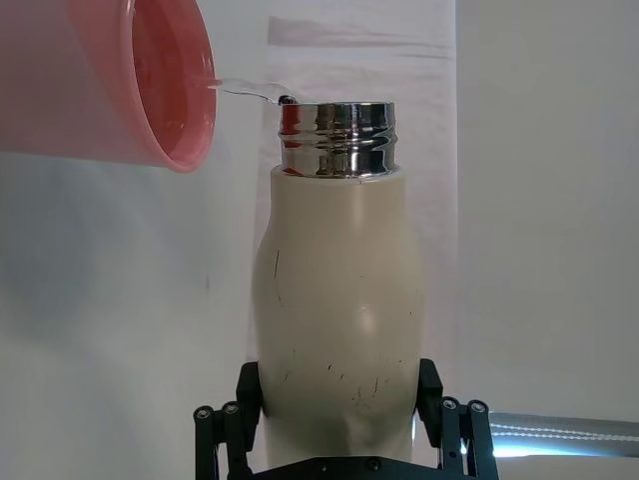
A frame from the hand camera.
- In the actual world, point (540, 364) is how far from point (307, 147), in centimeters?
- 81.5 cm
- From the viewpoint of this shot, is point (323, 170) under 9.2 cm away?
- No
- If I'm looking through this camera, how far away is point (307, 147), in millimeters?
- 119 mm
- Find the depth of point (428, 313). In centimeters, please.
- 58.3 cm
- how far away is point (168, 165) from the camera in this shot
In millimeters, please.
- 132 mm
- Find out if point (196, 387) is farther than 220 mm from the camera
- Yes
